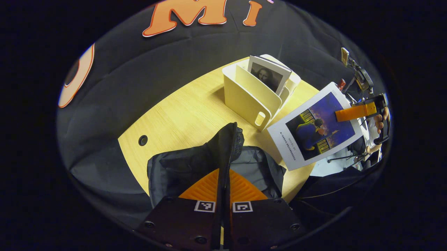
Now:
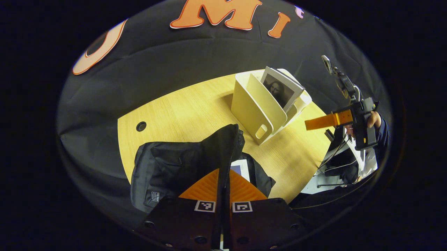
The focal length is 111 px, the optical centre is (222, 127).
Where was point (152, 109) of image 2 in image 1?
[148, 120]
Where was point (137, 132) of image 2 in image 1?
[140, 147]
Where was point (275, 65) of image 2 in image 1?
[257, 52]
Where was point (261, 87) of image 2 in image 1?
[249, 77]
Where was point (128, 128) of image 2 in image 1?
[131, 144]
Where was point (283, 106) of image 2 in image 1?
[275, 90]
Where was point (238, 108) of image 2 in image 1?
[232, 101]
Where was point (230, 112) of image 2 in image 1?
[225, 106]
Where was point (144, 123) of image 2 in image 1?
[144, 136]
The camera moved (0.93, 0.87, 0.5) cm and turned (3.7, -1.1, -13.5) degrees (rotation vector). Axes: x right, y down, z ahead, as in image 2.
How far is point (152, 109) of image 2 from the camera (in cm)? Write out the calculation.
Same point in image 1: (148, 120)
Lens distortion: too large to triangulate
Estimated depth ≈ 46.5 cm
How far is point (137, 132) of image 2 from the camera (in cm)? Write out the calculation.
Same point in image 1: (140, 147)
Lens distortion: too large to triangulate
Estimated depth ≈ 39.2 cm
